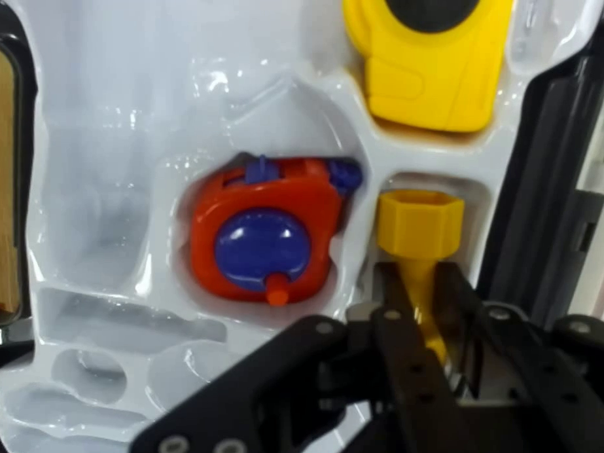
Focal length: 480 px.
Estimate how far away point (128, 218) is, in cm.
18.2
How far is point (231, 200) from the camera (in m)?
0.156
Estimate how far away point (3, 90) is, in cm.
16.9
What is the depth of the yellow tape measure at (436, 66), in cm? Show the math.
True size ≈ 3.8 cm
Opposite edges: (364, 66), (500, 66)
Size in the image = 500 - 364 = 136 px
Depth = focal length · true size / size in the image = 480 · 3.8 / 136 = 13.4 cm
